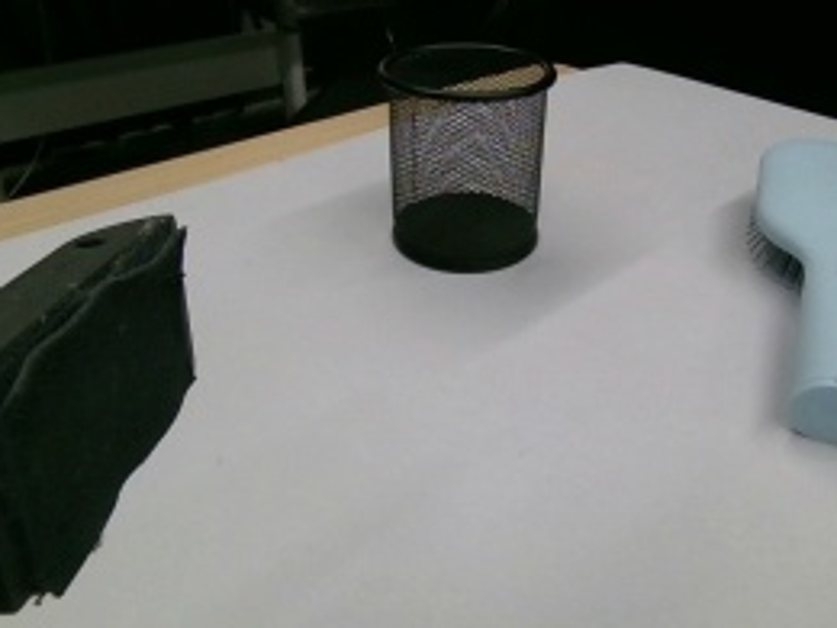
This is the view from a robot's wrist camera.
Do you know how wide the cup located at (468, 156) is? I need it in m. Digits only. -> 0.077
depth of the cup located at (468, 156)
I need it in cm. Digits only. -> 33.7
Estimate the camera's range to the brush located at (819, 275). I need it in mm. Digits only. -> 320
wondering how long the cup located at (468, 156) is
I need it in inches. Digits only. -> 5.0
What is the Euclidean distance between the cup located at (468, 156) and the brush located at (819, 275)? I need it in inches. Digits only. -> 6.8
